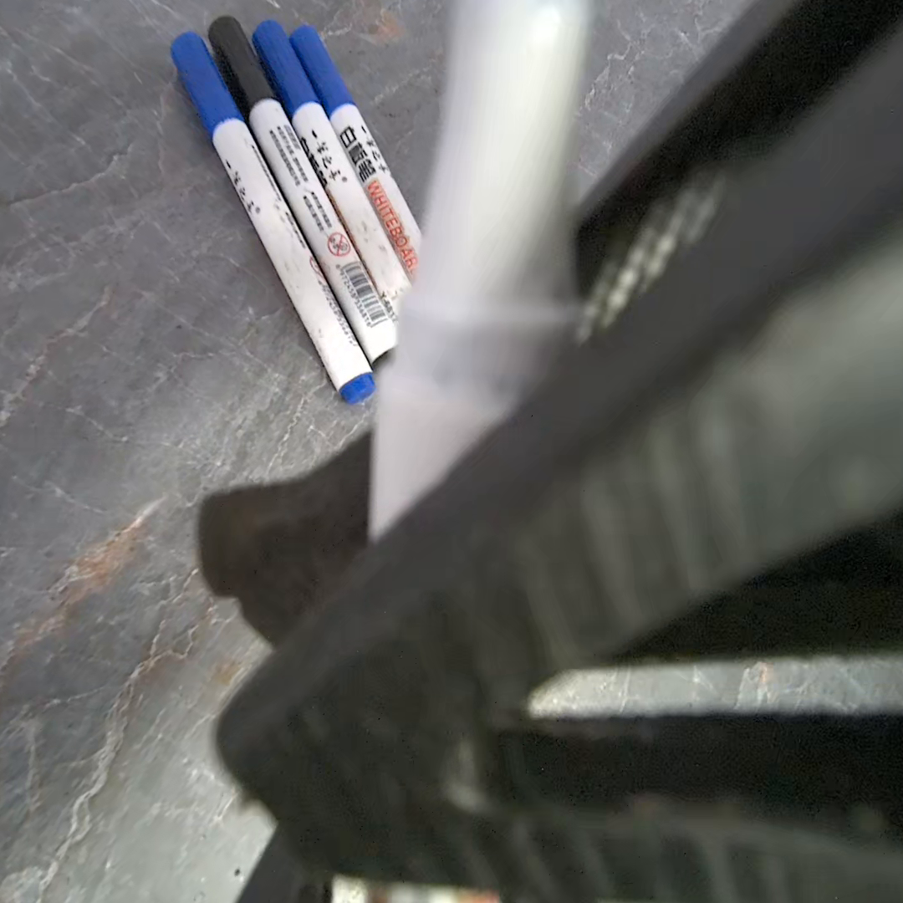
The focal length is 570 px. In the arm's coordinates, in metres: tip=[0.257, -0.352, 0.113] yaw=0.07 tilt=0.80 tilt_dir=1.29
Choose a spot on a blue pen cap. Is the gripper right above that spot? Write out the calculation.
Blue pen cap: at (278, 57)
Going straight down, the gripper lands at: (298, 745)
Error right in the image ≈ -0.022 m
Error up in the image ≈ 0.232 m
Image right, in the arm's axes = (cos(yaw), sin(yaw)) = (cos(0.07), sin(0.07)) = (0.998, 0.070)
Image up, in the arm's axes = (-sin(yaw), cos(yaw)) = (-0.070, 0.998)
Move = error right · image right + error up · image up = -0.022 · (0.998, 0.070) + 0.232 · (-0.070, 0.998) = (-0.038, 0.230) m
Goal = tip + move = (0.257, -0.352) + (-0.038, 0.230) = (0.219, -0.122) m
Distance to move = √((-0.038)² + 0.230²) = 0.233 m
Lined up (within 0.02 m)? 0.233 ≥ 0.02, so no
